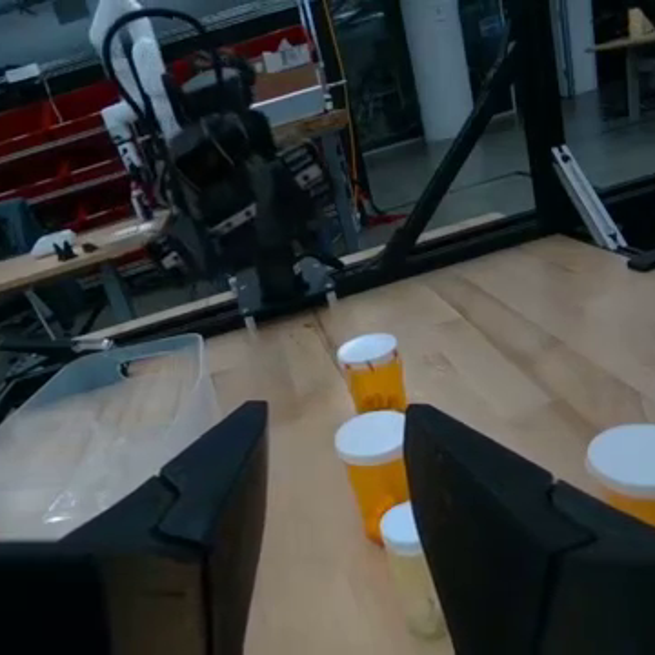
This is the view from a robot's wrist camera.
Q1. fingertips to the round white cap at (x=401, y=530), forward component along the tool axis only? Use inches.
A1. 4.9 in

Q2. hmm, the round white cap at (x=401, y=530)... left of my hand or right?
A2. right

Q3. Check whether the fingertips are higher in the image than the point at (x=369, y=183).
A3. no

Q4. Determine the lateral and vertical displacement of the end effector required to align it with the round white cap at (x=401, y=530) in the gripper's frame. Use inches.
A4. right: 1.5 in, down: 4.7 in

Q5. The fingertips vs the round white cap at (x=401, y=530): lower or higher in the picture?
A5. higher

